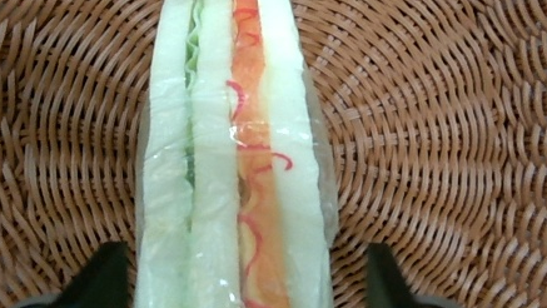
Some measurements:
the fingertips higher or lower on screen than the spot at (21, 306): higher
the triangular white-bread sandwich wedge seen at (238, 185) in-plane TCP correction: left 0.1 centimetres, up 3.5 centimetres
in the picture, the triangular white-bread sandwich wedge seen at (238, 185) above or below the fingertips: above
